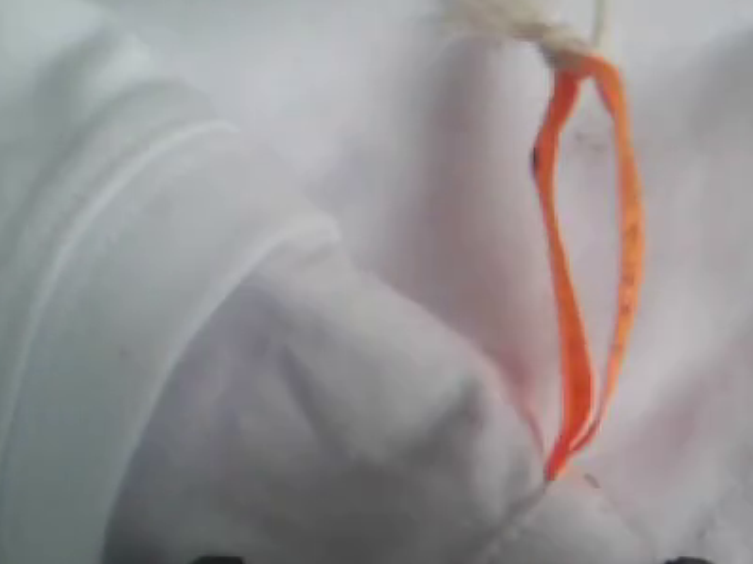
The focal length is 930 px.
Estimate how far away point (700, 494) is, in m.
0.13
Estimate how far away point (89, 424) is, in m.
0.12
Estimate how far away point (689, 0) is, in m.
0.14
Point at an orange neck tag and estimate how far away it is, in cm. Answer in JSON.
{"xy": [579, 424], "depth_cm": 13.4}
